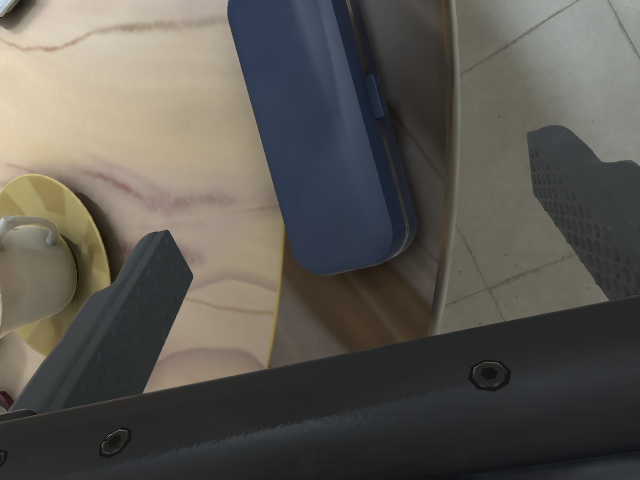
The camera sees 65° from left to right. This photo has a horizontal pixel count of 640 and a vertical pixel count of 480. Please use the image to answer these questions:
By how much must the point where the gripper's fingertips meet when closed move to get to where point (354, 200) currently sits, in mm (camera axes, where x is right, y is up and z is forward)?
(9, 10, 88)

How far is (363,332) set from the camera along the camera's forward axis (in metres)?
0.30

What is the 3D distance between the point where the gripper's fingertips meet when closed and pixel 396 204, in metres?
0.09

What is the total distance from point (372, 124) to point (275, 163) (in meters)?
0.06

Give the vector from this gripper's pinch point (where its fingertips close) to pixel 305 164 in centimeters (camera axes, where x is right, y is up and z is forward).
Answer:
(-1.5, 2.9, 9.7)

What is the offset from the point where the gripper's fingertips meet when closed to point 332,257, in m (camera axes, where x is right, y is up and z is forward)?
(-0.001, -0.018, 0.098)

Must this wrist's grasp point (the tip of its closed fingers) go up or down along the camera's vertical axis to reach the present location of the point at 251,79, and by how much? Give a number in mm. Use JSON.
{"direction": "up", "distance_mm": 74}

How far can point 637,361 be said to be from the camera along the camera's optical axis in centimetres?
5.5

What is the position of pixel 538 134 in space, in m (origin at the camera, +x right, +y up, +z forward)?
(0.059, 0.029, 0.136)

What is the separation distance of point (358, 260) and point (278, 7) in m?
0.13

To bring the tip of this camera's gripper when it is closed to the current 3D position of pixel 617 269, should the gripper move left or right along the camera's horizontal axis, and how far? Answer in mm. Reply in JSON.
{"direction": "right", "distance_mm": 50}

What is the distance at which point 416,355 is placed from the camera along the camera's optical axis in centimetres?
6.5

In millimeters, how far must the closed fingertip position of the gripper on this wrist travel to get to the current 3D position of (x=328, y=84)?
107

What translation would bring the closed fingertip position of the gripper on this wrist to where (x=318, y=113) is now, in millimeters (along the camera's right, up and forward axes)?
(-8, 53, 89)

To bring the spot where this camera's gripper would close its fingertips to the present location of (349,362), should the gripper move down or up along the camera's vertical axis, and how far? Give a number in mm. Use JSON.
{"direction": "down", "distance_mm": 25}

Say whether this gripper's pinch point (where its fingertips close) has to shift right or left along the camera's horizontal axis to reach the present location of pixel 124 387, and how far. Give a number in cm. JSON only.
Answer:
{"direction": "left", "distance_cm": 5.5}

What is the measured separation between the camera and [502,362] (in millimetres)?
60

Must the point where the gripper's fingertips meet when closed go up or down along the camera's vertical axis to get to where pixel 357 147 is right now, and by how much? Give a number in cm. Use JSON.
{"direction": "up", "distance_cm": 3.5}

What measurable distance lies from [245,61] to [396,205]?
10.8cm

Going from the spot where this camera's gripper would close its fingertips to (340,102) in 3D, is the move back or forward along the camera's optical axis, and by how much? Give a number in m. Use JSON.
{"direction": "forward", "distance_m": 0.083}
